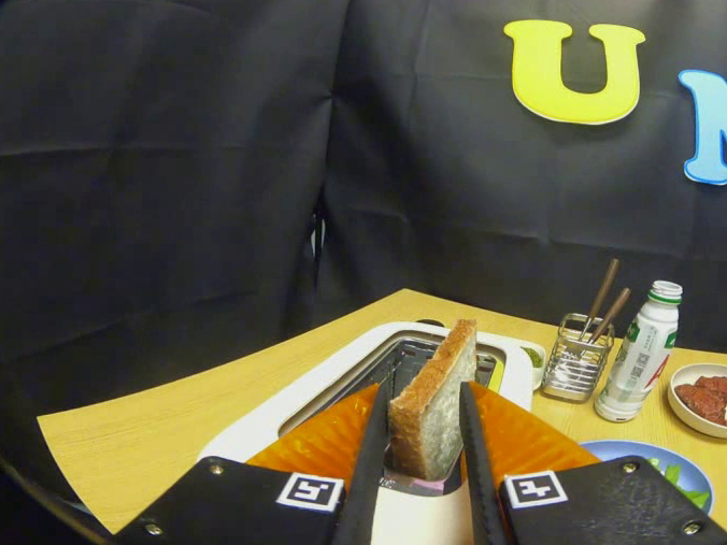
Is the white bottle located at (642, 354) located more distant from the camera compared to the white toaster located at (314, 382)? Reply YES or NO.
YES.
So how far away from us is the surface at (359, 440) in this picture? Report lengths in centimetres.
10.2
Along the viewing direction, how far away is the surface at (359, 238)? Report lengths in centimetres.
80.3
